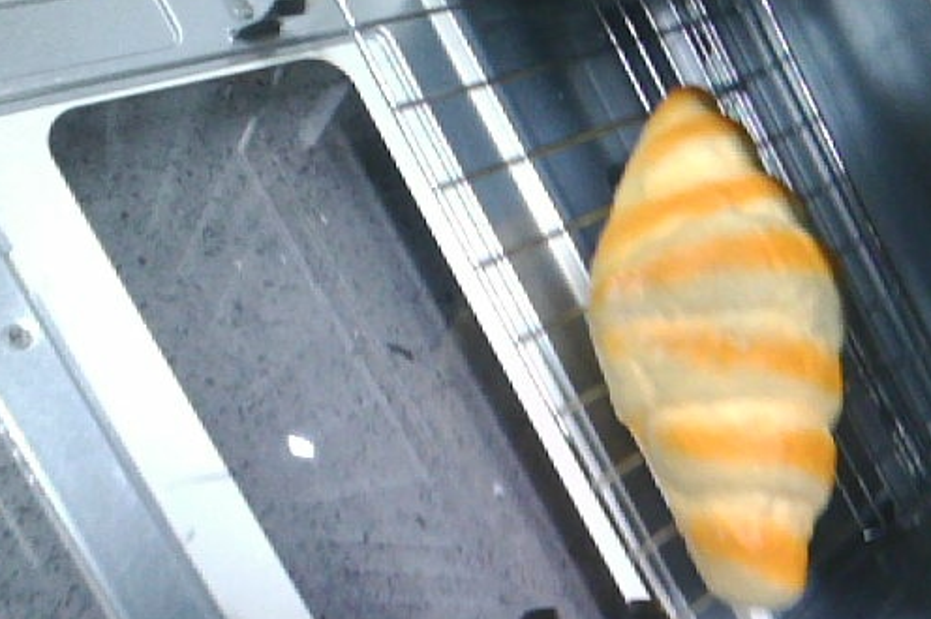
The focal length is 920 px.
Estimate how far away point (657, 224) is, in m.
0.241
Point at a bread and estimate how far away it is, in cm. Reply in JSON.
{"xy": [714, 317], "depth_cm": 23.4}
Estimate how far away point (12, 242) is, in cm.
21.6
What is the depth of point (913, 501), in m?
0.384
